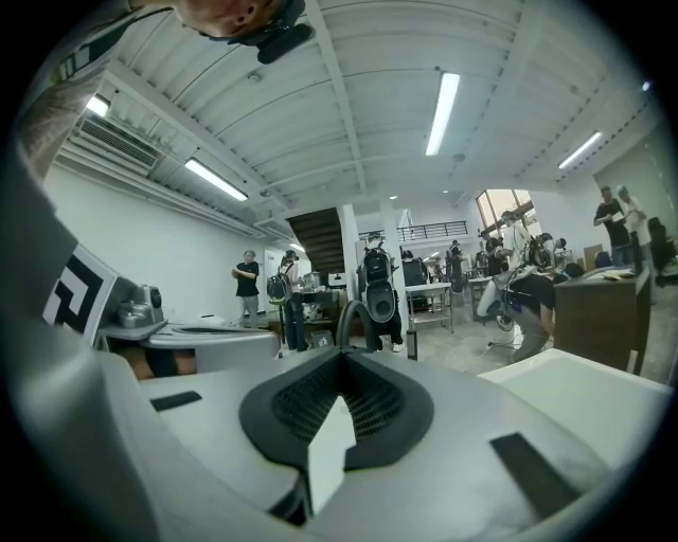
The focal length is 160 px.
Q1. Could you estimate how far the spot at pixel column 209, row 176 is from the camera? (in cm)
A1. Roughly 169cm.

Q2. Could you estimate how far the spot at pixel column 283, row 164 is from the camera? (in cm)
A2. Roughly 222cm.

Q3. Could you estimate how far the spot at pixel column 216, row 317 is from the camera? (in cm)
A3. Roughly 264cm.

Q4. Could you estimate how far the spot at pixel column 293, row 162 is from the camera? (in cm)
A4. Roughly 222cm.

